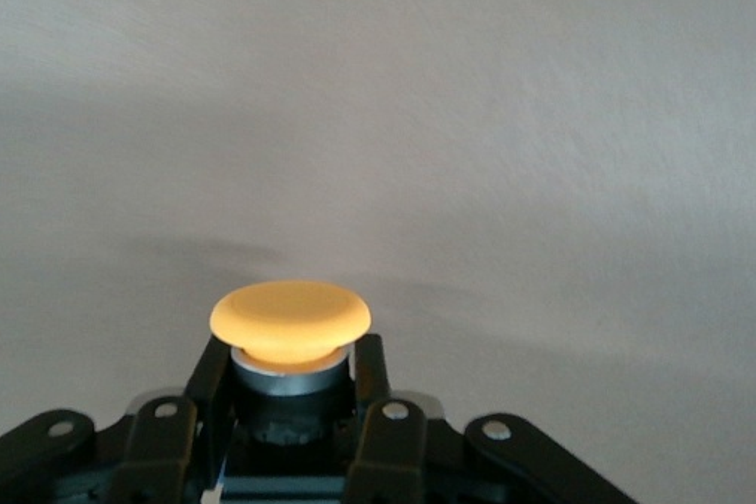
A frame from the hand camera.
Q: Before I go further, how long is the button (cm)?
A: Physically, the button is about 3.8 centimeters in length.
